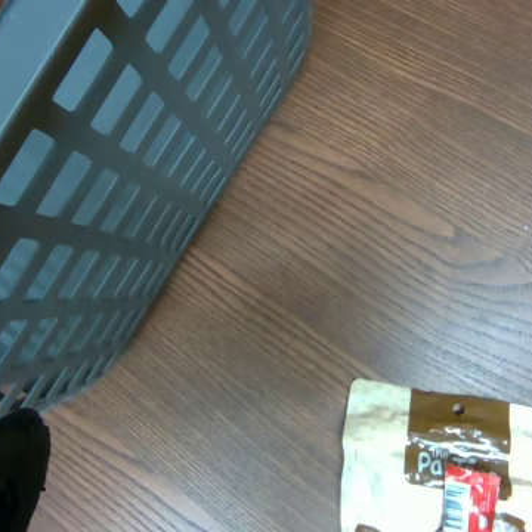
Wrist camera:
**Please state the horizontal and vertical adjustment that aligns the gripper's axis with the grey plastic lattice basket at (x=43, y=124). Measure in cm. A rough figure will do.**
Left 7 centimeters / up 5 centimeters

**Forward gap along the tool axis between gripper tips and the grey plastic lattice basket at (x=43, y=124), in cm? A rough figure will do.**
8 centimeters

